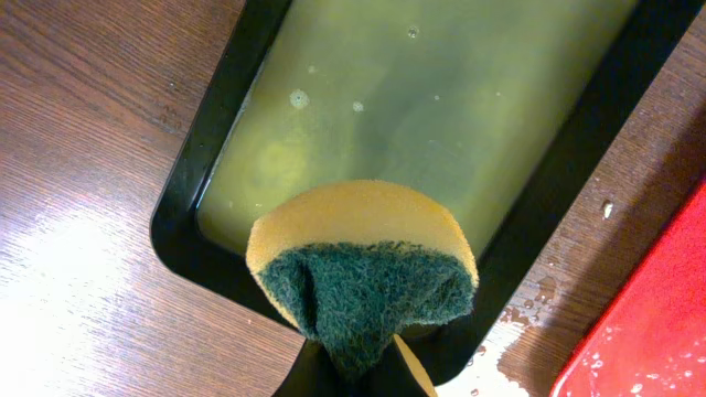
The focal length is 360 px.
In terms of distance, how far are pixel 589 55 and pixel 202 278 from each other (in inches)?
10.01

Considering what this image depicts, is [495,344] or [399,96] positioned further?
[495,344]

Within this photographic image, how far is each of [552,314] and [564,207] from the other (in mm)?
95

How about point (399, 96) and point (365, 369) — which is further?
point (399, 96)

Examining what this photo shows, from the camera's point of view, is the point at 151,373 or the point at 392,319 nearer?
the point at 392,319

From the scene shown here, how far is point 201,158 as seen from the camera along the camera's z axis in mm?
198

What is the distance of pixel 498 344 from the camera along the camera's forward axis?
0.796 feet

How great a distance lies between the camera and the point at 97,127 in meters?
0.218

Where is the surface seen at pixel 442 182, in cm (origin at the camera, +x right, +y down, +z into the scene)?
(5.4, -1.0, 22.0)

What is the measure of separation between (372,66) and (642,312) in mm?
237

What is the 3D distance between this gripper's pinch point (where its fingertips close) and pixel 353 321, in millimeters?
31

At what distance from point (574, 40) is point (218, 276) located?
246 mm

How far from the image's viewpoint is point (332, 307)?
6.7cm

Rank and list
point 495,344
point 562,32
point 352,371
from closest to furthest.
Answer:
point 352,371 < point 562,32 < point 495,344

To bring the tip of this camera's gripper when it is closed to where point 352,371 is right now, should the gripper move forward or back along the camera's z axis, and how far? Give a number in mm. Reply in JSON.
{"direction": "back", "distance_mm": 33}

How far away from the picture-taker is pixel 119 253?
0.760 feet

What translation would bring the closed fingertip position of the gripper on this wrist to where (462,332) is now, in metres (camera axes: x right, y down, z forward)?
(0.065, 0.045, 0.115)

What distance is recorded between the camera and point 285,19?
0.668ft

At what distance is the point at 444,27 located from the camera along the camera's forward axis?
205 mm

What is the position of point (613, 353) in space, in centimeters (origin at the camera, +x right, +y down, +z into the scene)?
(17.5, 10.4, 23.9)

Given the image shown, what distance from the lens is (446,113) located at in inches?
8.39

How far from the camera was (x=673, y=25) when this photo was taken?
174 millimetres

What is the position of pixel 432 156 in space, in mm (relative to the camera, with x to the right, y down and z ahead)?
(48, -26, 218)

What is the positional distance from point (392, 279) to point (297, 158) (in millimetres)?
163

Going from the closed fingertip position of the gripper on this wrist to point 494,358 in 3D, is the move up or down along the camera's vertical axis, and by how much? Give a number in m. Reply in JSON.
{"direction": "down", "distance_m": 0.076}

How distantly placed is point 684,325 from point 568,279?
84 millimetres

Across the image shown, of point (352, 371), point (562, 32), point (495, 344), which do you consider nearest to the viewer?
point (352, 371)
